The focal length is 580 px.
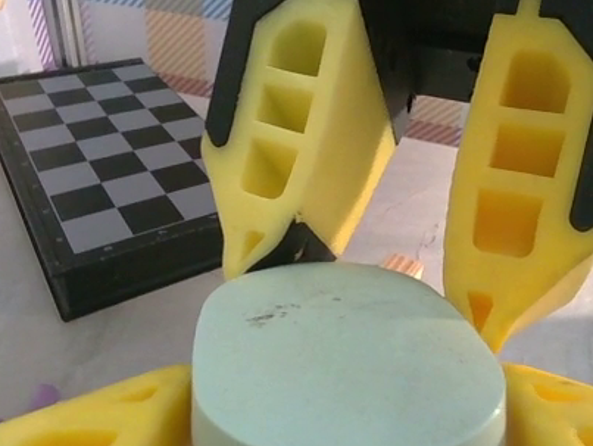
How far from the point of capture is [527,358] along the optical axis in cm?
39.3

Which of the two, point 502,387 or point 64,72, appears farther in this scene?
point 64,72

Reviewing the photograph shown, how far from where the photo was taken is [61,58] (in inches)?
32.76

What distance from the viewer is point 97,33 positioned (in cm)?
82.2

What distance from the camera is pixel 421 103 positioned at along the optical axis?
0.715m

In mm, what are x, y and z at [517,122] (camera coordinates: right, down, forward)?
(36, -16, 90)

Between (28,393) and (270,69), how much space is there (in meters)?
0.325

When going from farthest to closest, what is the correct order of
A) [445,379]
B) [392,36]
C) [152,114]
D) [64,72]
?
[64,72] > [152,114] > [392,36] > [445,379]

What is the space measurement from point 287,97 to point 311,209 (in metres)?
0.022

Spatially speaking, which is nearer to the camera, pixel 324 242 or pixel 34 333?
pixel 324 242

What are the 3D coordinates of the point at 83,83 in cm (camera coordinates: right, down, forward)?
(-23.4, -15.5, 64.3)

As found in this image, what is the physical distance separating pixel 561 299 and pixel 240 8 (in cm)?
8.1

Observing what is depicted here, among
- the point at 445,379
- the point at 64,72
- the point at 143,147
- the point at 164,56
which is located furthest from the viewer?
the point at 164,56

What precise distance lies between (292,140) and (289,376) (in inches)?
1.96

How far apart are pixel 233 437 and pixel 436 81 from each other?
0.116 meters

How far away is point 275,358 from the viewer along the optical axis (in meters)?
0.074

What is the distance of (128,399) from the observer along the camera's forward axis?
3.11 inches

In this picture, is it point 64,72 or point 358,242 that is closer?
point 358,242

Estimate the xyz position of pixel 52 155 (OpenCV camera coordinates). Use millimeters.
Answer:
(-211, -60, 514)

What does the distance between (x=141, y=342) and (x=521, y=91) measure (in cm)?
34.9

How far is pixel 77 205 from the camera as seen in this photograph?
0.454 m

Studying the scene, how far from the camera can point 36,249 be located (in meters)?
0.470

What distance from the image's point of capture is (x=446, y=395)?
0.069 m
